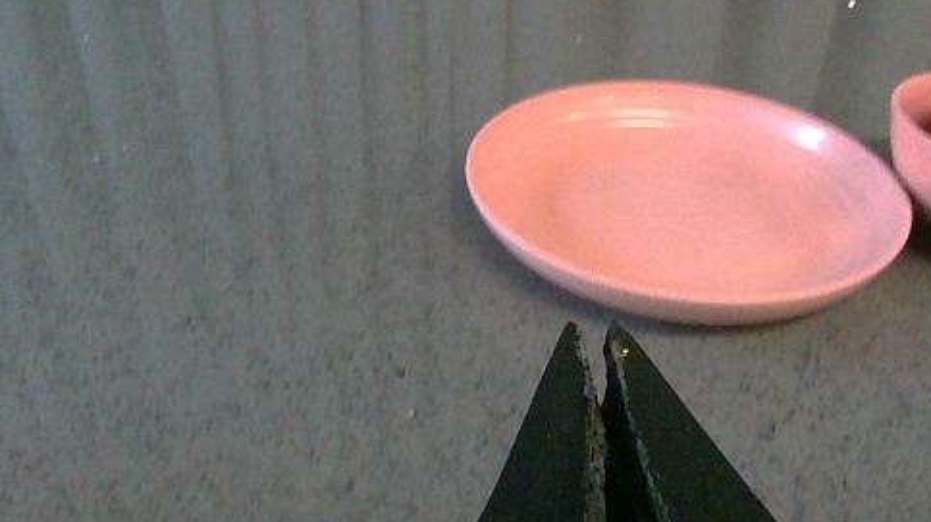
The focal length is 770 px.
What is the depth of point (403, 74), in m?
0.518
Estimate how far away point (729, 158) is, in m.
0.399
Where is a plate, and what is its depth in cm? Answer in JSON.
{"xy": [687, 203], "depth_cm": 36.2}
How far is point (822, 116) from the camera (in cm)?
47.2
